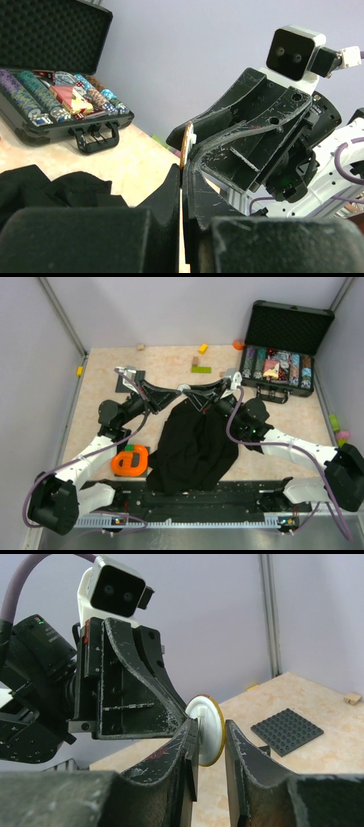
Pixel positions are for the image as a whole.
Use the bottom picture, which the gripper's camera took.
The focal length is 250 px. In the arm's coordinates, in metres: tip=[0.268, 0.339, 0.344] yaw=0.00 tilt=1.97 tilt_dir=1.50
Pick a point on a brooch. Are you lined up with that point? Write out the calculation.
Brooch: at (207, 710)
Spot straight below the gripper: (212, 725)
Gap right in the image ≈ 0.000 m
Gap up in the image ≈ 0.001 m
Image right, in the arm's axes = (cos(yaw), sin(yaw)) = (cos(0.00), sin(0.00)) = (1.000, 0.000)
Image up, in the arm's axes = (-sin(yaw), cos(yaw)) = (0.000, 1.000)
Move = gap right × image right + gap up × image up = 0.000 × (1.000, 0.000) + 0.001 × (0.000, 1.000) = (0.000, 0.001) m
Goal = tip + move = (0.268, 0.339) + (0.000, 0.001) = (0.268, 0.340) m
Distance to move = √(0.000² + 0.001²) = 0.001 m
Lined up (within 0.02 m)? 0.001 < 0.02, so yes
